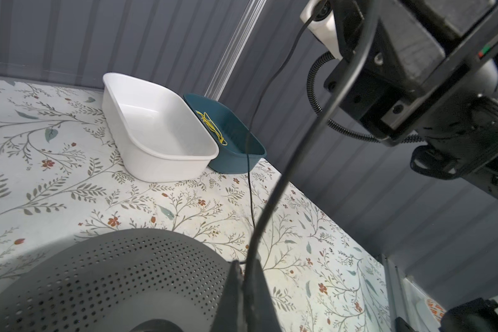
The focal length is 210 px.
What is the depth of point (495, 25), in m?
0.096
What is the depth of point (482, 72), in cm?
11.9
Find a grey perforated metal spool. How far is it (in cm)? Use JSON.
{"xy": [129, 277], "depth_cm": 16.3}
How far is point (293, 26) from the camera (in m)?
0.650
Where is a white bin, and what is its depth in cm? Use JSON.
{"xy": [167, 146], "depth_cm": 43.4}
